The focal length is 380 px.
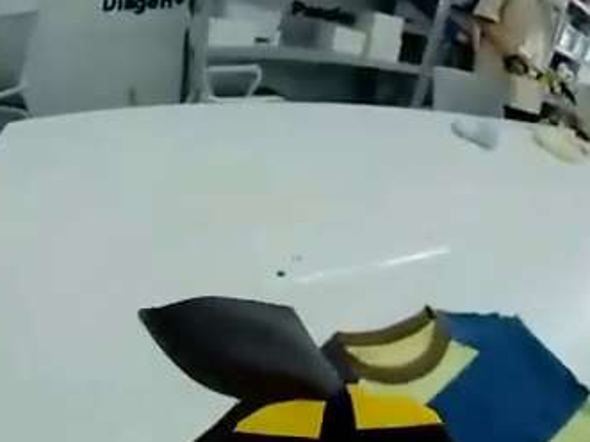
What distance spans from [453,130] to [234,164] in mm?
696

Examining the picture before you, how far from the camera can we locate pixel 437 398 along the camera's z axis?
301mm

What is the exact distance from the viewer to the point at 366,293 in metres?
0.414

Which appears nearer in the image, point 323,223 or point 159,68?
point 323,223

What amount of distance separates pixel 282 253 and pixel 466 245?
0.913ft

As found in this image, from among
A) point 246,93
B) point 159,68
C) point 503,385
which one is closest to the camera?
point 503,385

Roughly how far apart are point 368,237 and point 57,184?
1.563 ft

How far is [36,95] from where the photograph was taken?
1.871 meters

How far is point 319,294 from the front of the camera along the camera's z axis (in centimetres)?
40.4

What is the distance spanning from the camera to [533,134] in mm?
1204

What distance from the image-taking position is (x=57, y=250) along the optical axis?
392mm

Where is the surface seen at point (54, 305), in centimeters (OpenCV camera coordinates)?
(-25.2, 8.6, 32.8)

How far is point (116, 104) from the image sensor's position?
7.173 ft

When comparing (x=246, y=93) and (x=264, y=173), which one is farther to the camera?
(x=246, y=93)

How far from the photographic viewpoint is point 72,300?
0.339 metres

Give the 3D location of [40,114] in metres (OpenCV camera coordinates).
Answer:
(-1.652, -0.669, 1.956)

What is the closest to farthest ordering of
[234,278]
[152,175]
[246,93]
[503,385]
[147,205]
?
[503,385] → [234,278] → [147,205] → [152,175] → [246,93]

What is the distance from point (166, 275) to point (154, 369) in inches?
4.75

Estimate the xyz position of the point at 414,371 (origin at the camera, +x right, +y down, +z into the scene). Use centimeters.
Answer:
(11.1, 14.3, 32.5)

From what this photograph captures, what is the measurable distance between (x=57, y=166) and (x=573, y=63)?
4520mm

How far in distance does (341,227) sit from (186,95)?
2176 mm

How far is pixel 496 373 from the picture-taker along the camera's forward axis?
0.326 meters

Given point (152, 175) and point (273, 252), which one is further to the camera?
point (152, 175)
